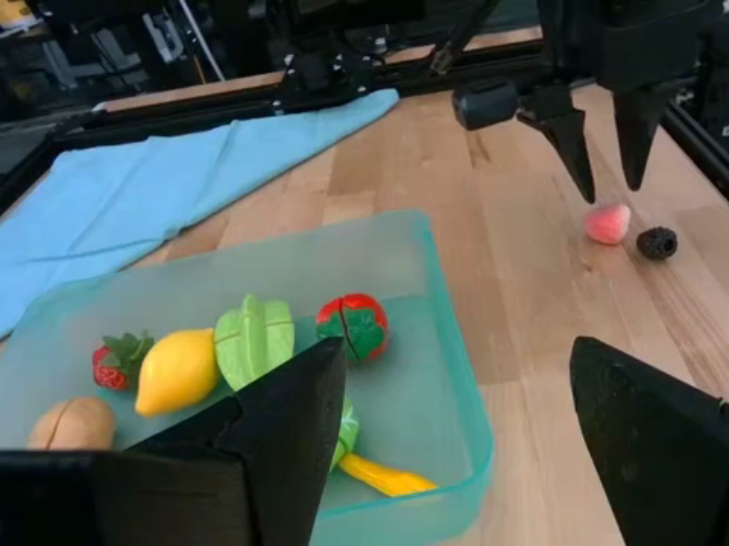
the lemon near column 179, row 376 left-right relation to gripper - left
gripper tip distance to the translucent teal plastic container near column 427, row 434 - 173 millimetres
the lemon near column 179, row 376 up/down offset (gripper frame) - down 97 millimetres
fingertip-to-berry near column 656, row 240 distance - 273 millimetres
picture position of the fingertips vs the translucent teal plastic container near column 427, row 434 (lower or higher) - higher
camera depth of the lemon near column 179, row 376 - 287 millimetres
